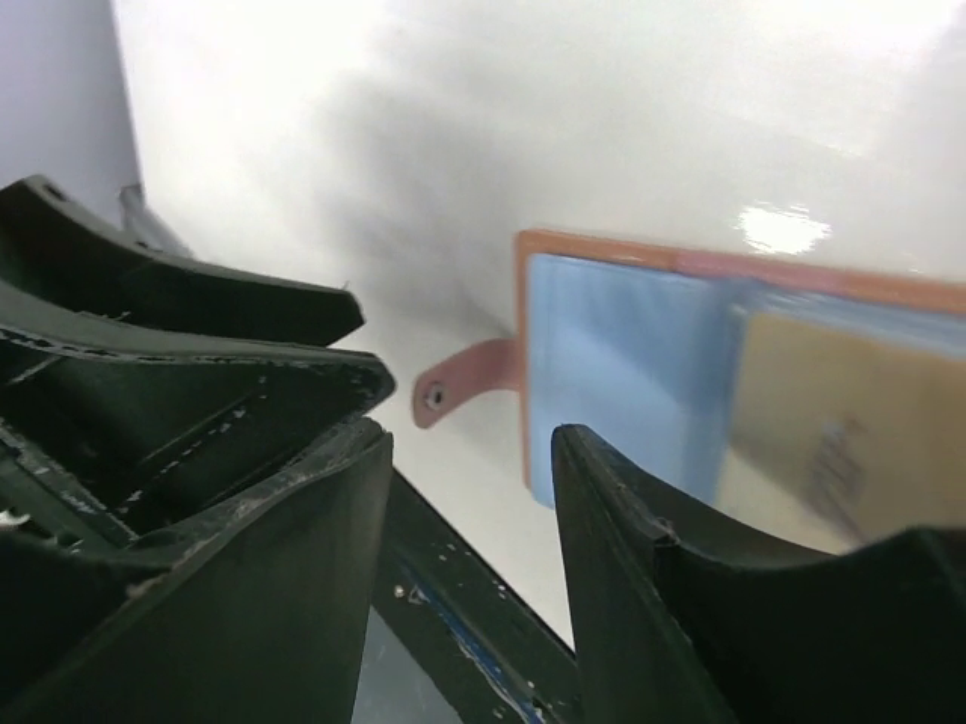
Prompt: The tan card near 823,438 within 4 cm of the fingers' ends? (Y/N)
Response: N

